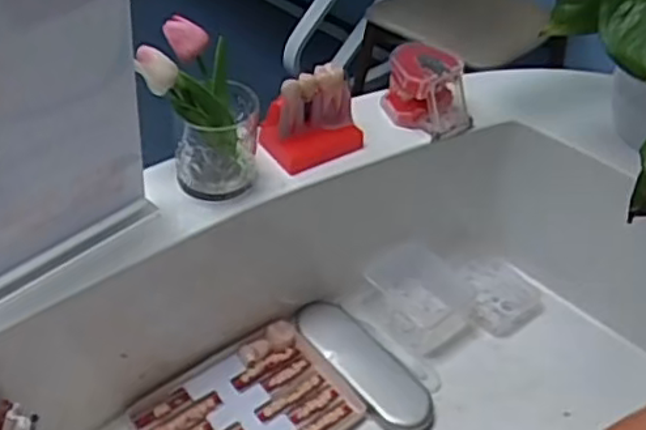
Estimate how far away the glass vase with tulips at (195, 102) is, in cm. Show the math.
Edges: (171, 16), (240, 194)
Real size ≈ 17.9 cm
Size in pixels = √((240 - 171)² + (194 - 16)²) = 191 px
Focal length ≈ 740 px
Depth = focal length × real size / size in pixels = 740 × 17.9 / 191 = 69.4 cm
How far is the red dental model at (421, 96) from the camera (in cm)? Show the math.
Edges: (433, 47), (433, 139)
Real size ≈ 9.9 cm
Size in pixels = 139 - 47 = 92 px
Depth = focal length × real size / size in pixels = 740 × 9.9 / 92 = 79.6 cm
